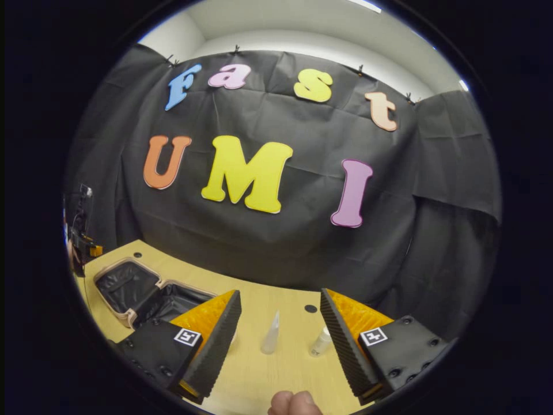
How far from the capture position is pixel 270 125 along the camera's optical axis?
0.730m

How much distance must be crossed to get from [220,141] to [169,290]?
0.729m

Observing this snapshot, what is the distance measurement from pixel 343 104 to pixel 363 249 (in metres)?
0.815

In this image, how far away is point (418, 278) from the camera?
658mm

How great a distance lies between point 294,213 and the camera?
73.8 cm

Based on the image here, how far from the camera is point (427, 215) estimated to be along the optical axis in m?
0.720

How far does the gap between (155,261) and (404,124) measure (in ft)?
5.046

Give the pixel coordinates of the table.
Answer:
(281, 369)

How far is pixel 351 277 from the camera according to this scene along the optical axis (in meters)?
0.781

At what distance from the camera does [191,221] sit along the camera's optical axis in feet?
2.535

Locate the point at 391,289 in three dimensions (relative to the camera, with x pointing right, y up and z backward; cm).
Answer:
(67.6, -54.5, -80.0)

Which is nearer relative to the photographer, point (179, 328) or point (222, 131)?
point (179, 328)

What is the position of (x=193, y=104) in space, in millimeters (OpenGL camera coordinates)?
(-452, 628, -741)

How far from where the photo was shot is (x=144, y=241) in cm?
82.7

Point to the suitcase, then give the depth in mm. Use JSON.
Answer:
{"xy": [151, 294], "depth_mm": 417}

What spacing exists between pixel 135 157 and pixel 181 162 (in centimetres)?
36.4

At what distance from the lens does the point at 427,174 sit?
714 millimetres

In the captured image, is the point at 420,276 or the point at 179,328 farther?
the point at 420,276

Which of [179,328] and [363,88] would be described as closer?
[179,328]
